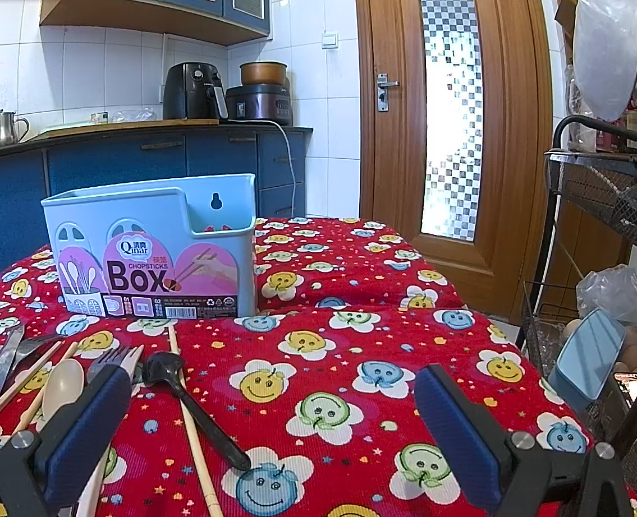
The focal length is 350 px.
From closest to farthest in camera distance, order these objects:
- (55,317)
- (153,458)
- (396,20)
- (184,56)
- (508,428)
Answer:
(153,458)
(508,428)
(55,317)
(396,20)
(184,56)

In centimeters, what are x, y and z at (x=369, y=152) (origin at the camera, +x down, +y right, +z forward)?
(-48.6, 24.4, 153.1)

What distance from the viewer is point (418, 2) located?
3.881 feet

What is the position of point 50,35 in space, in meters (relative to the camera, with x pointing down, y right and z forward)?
(-0.887, -0.979, 0.804)

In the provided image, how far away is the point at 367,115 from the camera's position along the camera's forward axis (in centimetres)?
147.4

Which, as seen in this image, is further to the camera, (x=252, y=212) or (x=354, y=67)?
(x=354, y=67)

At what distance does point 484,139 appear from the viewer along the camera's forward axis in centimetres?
127.5

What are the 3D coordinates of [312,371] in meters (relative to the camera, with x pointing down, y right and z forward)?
(0.070, -0.003, 0.205)

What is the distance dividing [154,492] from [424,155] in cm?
152.1

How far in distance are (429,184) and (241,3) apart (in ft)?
4.036

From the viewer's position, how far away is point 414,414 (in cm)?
16.8

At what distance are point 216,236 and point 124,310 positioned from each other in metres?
0.108

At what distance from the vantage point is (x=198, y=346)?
0.737 feet

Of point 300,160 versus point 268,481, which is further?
point 300,160

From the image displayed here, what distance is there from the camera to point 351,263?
0.387m

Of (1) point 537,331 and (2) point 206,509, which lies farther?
(1) point 537,331

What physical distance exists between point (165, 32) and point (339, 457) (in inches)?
69.58

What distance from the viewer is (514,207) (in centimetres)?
129.0

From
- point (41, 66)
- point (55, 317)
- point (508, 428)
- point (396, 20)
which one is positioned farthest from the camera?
point (396, 20)

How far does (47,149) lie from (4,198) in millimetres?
160

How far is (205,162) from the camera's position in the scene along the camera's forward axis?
108.3cm

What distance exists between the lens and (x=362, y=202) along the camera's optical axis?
5.311ft

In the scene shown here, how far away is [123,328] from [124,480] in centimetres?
15.1
